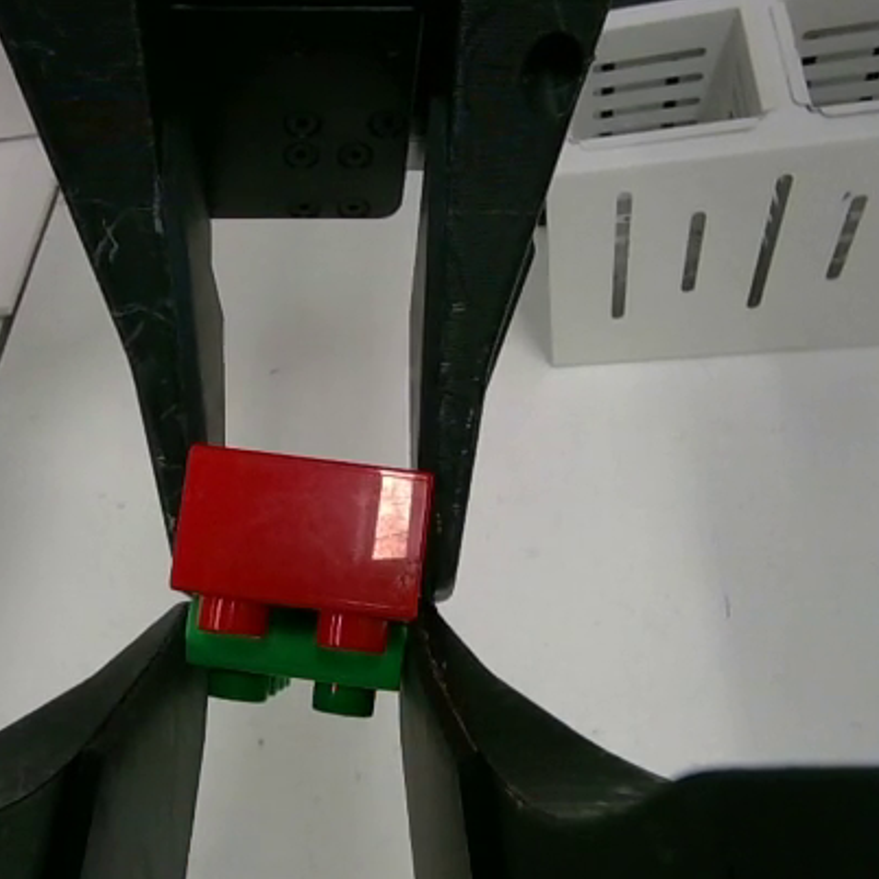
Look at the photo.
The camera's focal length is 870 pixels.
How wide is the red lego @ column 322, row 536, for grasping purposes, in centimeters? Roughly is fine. 2 centimeters
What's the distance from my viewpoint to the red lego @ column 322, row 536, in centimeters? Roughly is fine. 11 centimeters
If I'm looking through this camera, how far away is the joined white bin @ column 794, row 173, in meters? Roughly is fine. 0.34 meters
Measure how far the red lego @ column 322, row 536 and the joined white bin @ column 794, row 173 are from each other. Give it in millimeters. 324 millimeters
